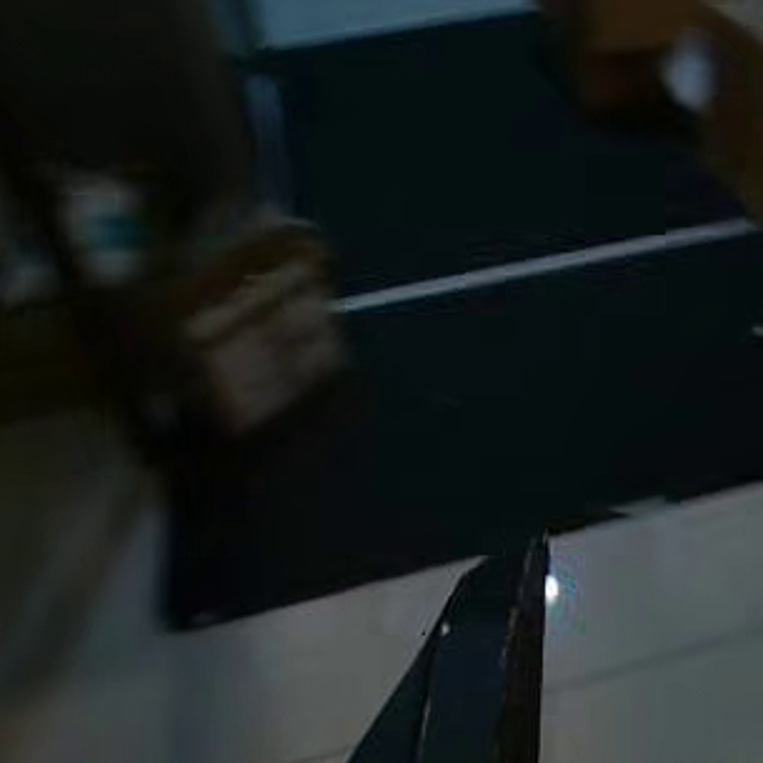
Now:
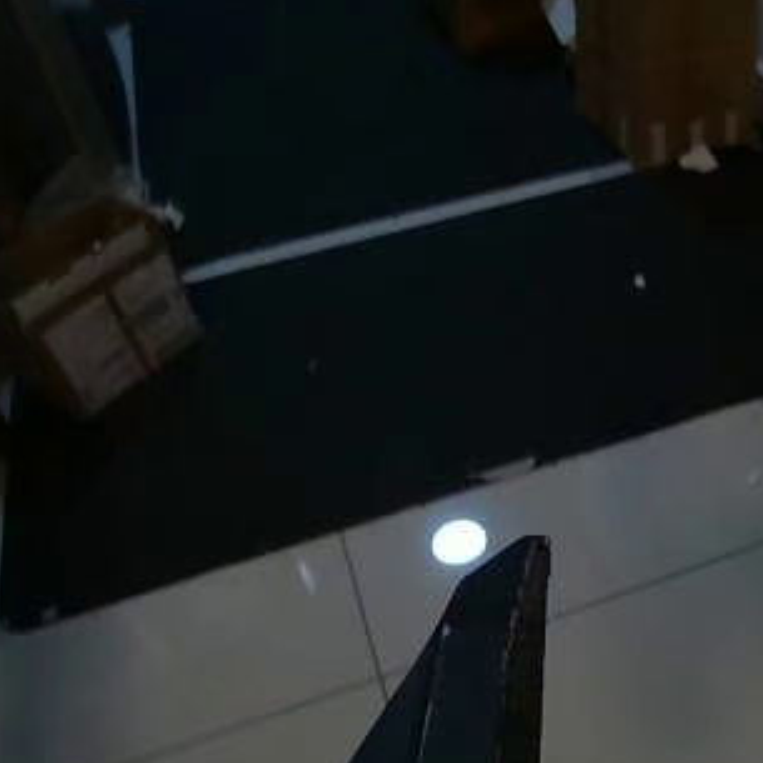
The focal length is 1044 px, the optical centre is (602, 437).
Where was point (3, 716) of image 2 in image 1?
[164, 712]
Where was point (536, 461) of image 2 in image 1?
[667, 499]
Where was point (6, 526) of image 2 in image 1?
[163, 534]
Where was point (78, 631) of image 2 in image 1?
[233, 637]
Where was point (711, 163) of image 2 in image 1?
out of view
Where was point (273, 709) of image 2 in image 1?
hidden
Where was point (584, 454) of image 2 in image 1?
[715, 495]
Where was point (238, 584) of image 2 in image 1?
[384, 601]
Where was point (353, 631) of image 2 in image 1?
hidden
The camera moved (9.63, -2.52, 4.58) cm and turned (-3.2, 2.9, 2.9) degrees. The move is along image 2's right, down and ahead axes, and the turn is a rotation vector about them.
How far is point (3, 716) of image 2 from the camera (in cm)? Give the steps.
In image 1: (164, 712)
Lens distortion: small
Without the rotation = (164, 712) rotated by (3.2, -2.9, -2.9) degrees = (120, 679)
Parallax in x = 120 − 3 = 117 px
Pixels from centre = 120 − 602 = -482 px
Depth = (focal length × move right − pixels from centre × move ahead) / parallax = (1044 × 9.63 − (-482) × 4.58) / 117 = (10053.72 − (-2207.56)) / 117 = 12261.28 / 117 = 104.8 cm
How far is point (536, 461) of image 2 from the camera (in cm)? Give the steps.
In image 1: (667, 499)
Lens distortion: small
Without the rotation = (667, 499) rotated by (3.2, -2.9, -2.9) degrees = (616, 439)
Parallax in x = 616 − 536 = 80 px
Pixels from centre = 616 − 602 = 14 px
Depth = (focal length × move right − pixels from centre × move ahead) / parallax = (1044 × 9.63 − 14 × 4.58) / 80 = (10053.72 − 64.12) / 80 = 9989.6 / 80 = 124.9 cm
